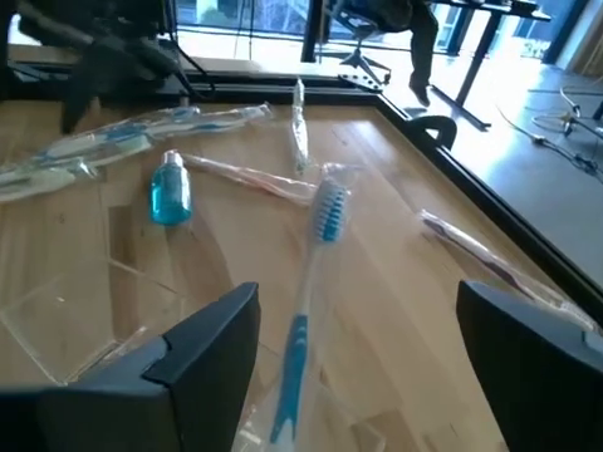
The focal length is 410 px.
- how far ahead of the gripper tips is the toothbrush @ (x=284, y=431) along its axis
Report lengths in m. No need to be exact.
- 0.05 m more.
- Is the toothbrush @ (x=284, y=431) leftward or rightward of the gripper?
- Left, as far as I can tell.
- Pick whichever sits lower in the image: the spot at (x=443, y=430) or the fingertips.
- The spot at (x=443, y=430) is lower in the image.
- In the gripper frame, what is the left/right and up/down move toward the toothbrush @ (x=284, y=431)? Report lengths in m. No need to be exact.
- The gripper should go 0.03 m left and 0.10 m down.
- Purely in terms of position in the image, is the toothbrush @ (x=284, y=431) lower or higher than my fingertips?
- The toothbrush @ (x=284, y=431) is lower in the image.
